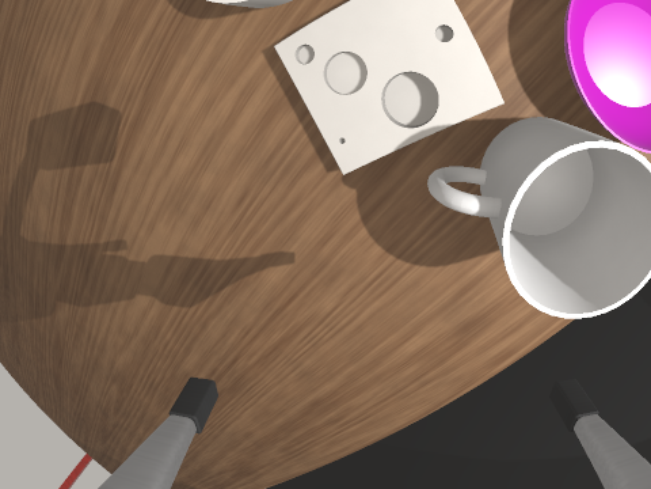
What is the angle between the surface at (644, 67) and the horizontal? 0°
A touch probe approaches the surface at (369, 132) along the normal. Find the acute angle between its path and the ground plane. 90°
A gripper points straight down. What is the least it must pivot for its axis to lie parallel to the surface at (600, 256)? 0°
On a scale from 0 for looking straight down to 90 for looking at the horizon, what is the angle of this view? 30°
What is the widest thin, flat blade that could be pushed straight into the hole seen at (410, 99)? 4 cm
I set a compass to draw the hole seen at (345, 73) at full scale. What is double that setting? 3 cm
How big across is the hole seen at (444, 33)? 1 cm
